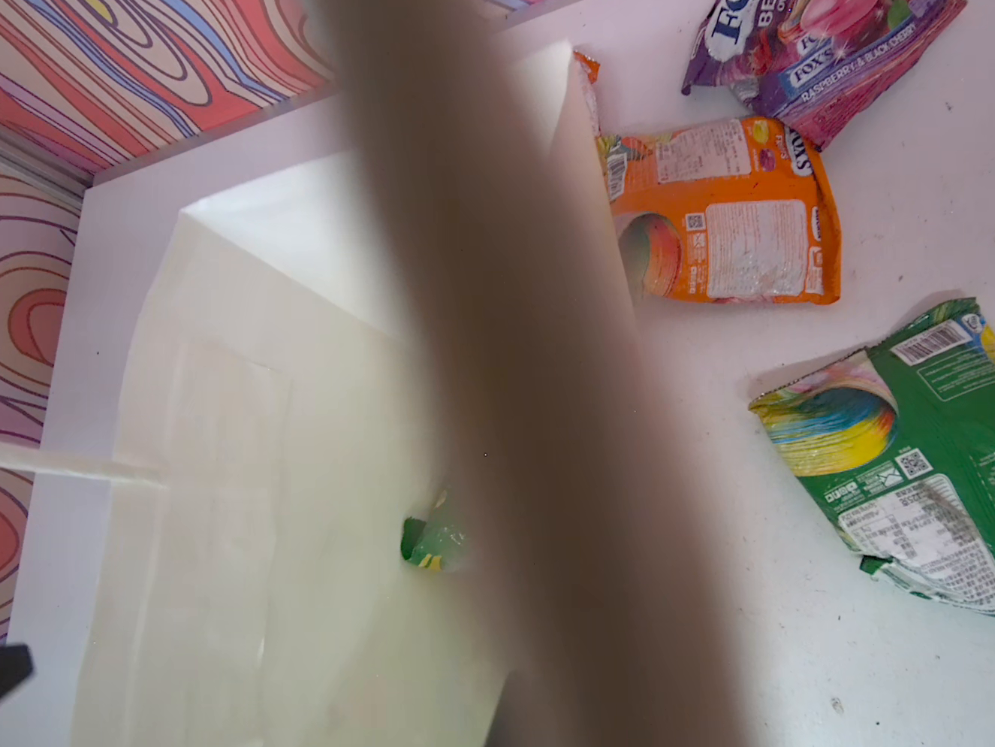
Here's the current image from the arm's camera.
Of the orange pouch located at (723, 207) or the green pouch located at (939, 464), which would a left-moving sweep hit last? -> The orange pouch.
If a reach ended at the orange pouch located at (723, 207) instead of the green pouch located at (939, 464), which way must the arm go to fix it, right or left? -> Right.
If the robot must leave behind whichever item appears nearer the top of the photo, which of the green pouch located at (939, 464) or the orange pouch located at (723, 207) does it take? -> The green pouch.
